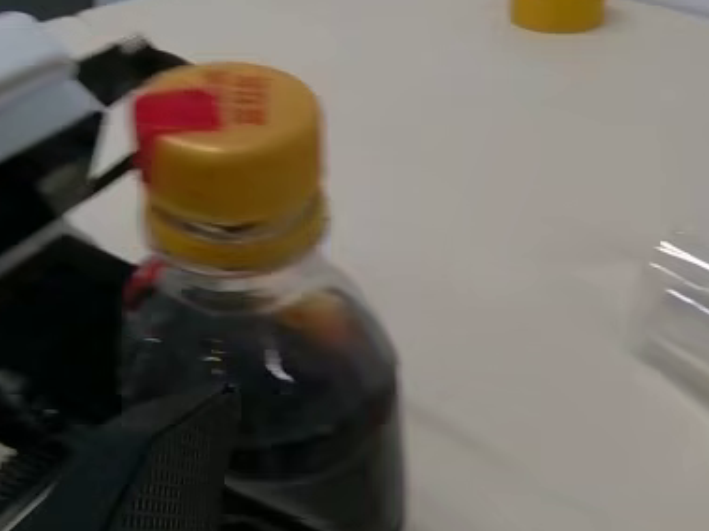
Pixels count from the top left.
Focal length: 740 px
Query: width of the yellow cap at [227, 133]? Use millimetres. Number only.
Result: 30
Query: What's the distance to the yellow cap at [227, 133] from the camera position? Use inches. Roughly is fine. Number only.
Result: 5
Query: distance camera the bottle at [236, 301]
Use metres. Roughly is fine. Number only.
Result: 0.14
